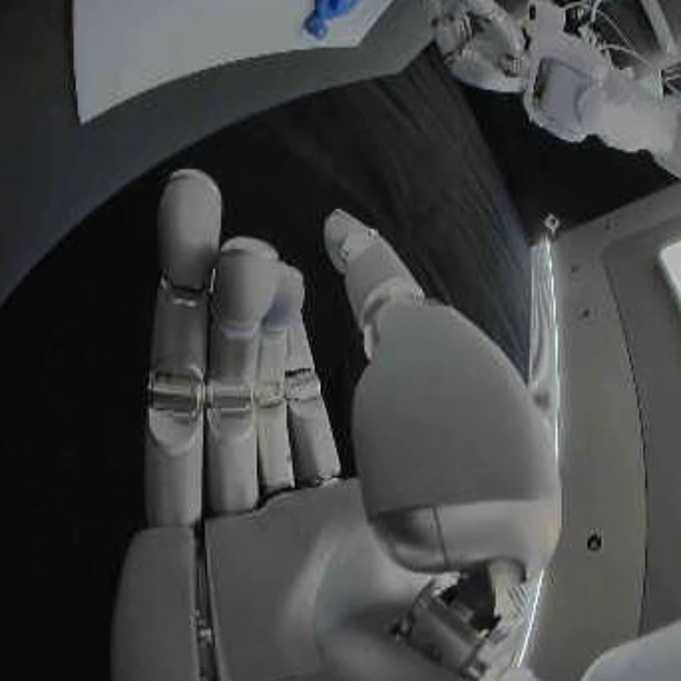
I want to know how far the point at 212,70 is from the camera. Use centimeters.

18 centimeters

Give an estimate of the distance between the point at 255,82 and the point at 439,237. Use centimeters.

109 centimeters

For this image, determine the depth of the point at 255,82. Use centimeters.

25 centimeters

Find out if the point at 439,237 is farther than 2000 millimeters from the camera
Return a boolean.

false

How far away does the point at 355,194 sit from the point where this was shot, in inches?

33 inches

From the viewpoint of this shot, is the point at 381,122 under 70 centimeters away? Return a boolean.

false

